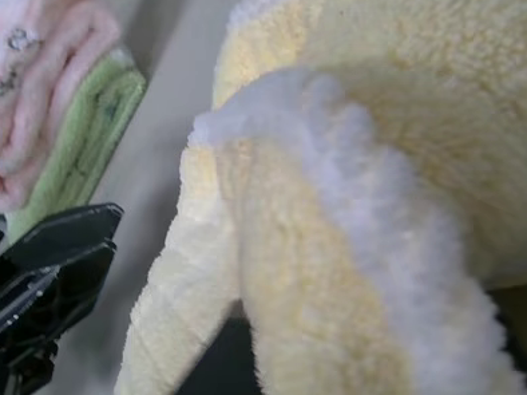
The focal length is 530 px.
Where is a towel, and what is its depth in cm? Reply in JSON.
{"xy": [107, 99], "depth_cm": 32.6}
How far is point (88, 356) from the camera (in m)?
0.275
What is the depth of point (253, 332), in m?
0.062
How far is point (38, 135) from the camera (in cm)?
31.8
